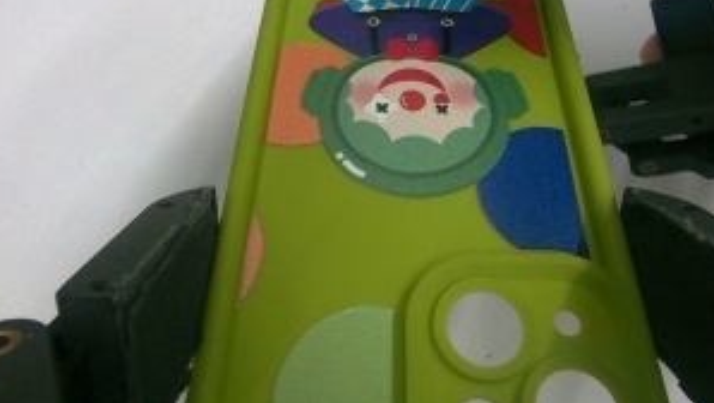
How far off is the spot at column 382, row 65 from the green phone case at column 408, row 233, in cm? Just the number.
3.8
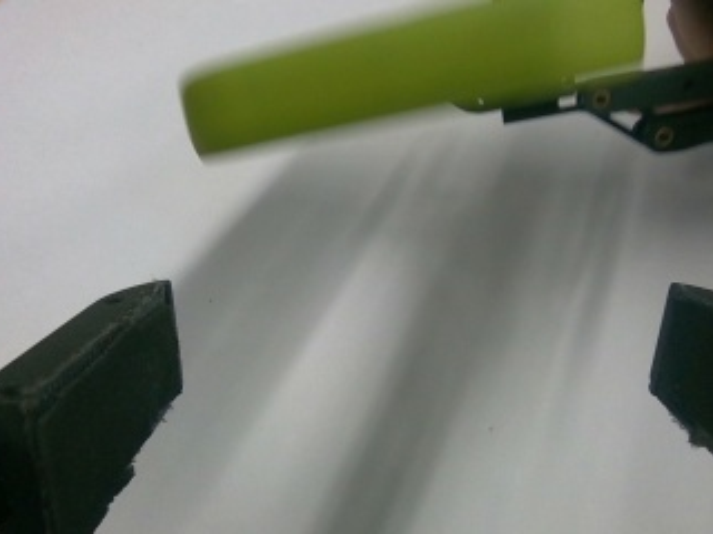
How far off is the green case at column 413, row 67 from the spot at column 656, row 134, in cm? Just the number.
7.6
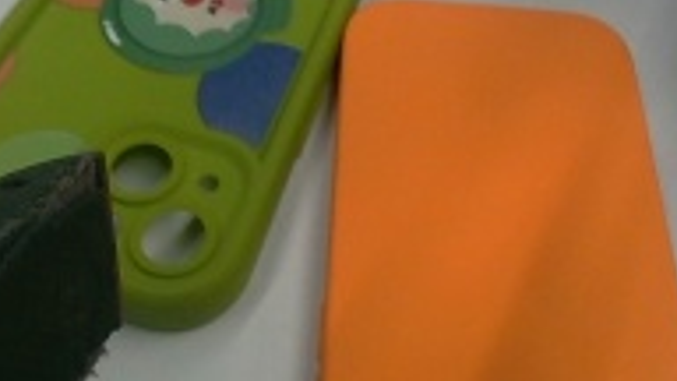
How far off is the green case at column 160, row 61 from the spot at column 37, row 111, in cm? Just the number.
2.9
